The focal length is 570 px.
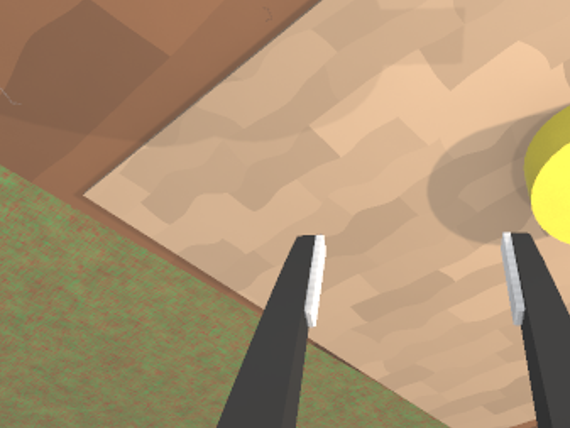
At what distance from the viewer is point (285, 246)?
0.929 ft

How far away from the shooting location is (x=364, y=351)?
34.0 centimetres

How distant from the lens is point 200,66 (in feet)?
0.722

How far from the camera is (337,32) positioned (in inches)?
7.73

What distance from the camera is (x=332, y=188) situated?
251mm

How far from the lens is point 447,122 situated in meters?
0.215

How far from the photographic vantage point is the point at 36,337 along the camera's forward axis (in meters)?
1.776

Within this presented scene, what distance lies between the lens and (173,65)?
0.222m

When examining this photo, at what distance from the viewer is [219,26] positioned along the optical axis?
0.206 m
